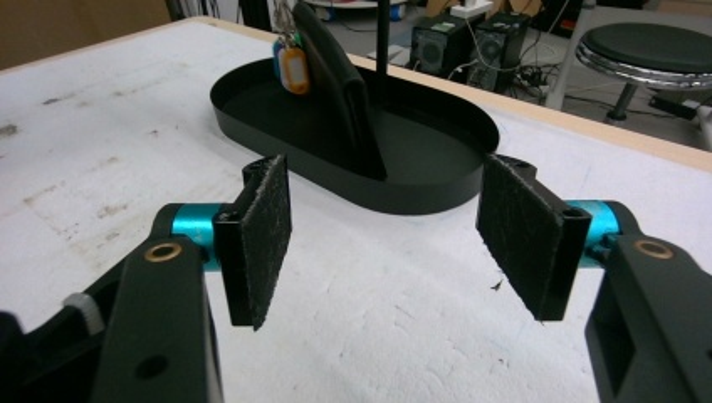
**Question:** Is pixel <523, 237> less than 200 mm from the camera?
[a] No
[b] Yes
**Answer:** b

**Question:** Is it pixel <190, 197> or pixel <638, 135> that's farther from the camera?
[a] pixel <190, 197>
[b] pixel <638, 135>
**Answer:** b

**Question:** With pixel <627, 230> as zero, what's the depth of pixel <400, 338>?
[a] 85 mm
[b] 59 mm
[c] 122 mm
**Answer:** c

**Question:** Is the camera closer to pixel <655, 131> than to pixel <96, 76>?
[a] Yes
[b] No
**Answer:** b

